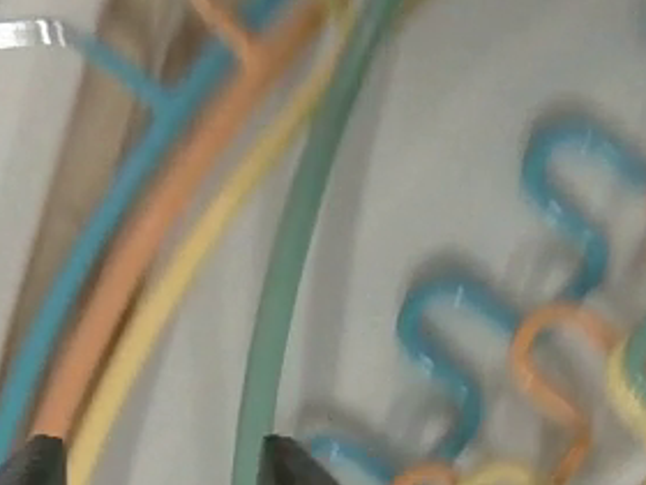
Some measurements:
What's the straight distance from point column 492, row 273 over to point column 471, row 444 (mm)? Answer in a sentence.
A string stretched from point column 492, row 273 to point column 471, row 444 would measure 42 mm.
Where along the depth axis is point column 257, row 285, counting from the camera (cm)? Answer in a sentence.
The range from the camera to point column 257, row 285 is 26 cm.
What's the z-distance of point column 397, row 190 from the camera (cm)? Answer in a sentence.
The range from the camera to point column 397, row 190 is 26 cm.
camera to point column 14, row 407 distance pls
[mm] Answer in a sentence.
Point column 14, row 407 is at a depth of 215 mm.
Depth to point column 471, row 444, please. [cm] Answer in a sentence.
Seen from the camera, point column 471, row 444 lies at a depth of 25 cm.
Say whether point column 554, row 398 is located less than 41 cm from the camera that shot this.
Yep.
